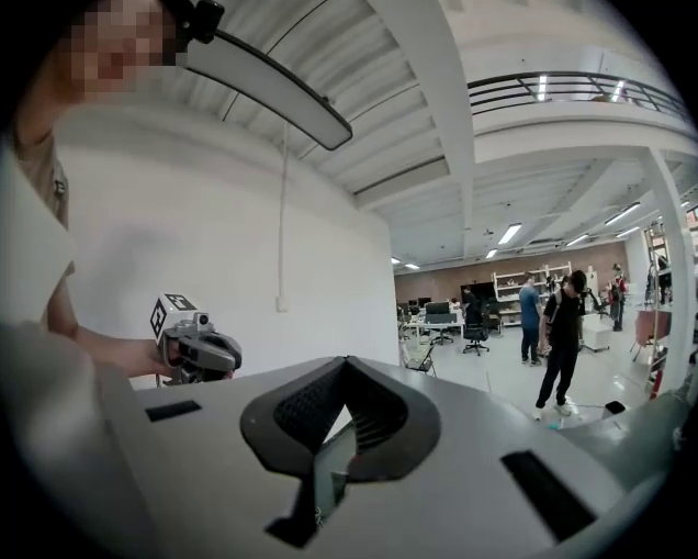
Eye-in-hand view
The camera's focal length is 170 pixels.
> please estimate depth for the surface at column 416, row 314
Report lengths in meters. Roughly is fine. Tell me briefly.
5.0 m from the camera.
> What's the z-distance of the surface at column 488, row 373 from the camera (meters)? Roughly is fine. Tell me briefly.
2.2 m or so.
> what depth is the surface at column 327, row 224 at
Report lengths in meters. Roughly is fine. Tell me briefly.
1.5 m or so.
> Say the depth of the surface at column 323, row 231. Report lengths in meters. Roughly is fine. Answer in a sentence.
The depth is 1.4 m.
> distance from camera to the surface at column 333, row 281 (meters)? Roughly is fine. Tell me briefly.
Depth: 1.5 m.
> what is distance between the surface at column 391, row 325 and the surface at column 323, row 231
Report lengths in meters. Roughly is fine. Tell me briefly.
~1.7 m
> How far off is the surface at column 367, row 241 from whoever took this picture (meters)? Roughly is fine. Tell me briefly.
Estimated at 2.0 m.
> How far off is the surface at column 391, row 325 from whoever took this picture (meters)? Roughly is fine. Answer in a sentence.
Its depth is about 2.3 m.
